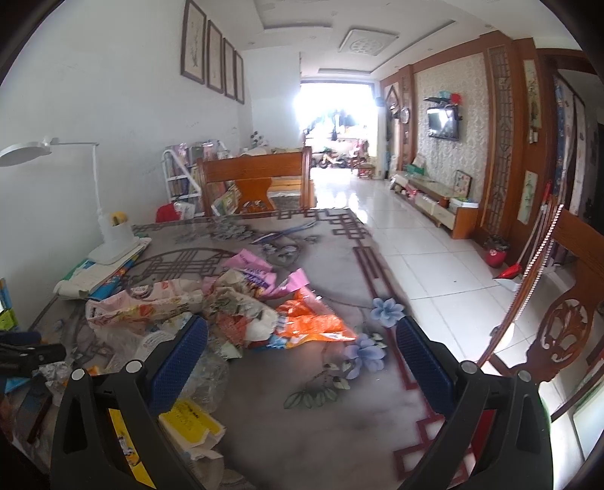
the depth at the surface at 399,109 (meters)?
3.512 m.

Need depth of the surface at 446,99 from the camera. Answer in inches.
79.8 in.

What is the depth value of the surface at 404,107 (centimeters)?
327.6 cm.

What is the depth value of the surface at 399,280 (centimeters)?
162.3 cm.

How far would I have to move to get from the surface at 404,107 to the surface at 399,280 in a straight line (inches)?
137.0 in.

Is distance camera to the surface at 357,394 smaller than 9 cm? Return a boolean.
False

